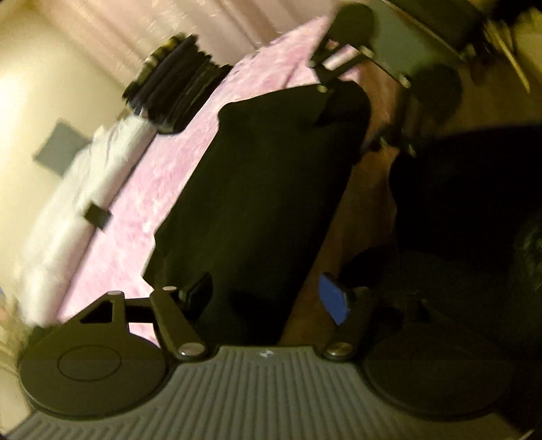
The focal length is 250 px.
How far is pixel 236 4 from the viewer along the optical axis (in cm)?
98.7

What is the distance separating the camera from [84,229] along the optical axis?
0.822 m

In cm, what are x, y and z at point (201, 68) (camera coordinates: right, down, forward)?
(-25.7, -55.1, 79.0)

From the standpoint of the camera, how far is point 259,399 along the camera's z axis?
45 millimetres

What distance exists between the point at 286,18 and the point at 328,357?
4.825 feet

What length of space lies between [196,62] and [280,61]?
1.310 ft

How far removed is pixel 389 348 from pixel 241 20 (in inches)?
60.13

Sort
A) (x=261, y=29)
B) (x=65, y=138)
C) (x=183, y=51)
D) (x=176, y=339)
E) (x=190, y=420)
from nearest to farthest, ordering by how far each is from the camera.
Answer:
1. (x=190, y=420)
2. (x=176, y=339)
3. (x=183, y=51)
4. (x=261, y=29)
5. (x=65, y=138)

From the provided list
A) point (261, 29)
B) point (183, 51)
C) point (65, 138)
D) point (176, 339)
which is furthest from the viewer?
point (65, 138)

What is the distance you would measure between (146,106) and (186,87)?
0.542 feet

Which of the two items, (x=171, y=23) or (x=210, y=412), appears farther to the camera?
(x=171, y=23)

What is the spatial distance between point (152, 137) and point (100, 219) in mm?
448

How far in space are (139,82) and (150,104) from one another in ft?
0.303

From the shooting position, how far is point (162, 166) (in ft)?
2.284

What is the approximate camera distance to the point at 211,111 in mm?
685

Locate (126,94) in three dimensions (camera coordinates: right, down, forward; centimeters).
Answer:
(-49.1, -42.1, 68.0)

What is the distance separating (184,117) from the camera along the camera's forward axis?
0.802 m

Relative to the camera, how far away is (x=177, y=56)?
70.9 centimetres

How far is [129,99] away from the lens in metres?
0.684

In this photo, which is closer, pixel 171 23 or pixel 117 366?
pixel 117 366

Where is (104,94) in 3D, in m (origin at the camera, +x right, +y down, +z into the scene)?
(-1.647, -1.217, 1.864)

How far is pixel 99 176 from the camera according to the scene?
2.871 ft

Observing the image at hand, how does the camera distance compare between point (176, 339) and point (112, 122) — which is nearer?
point (176, 339)
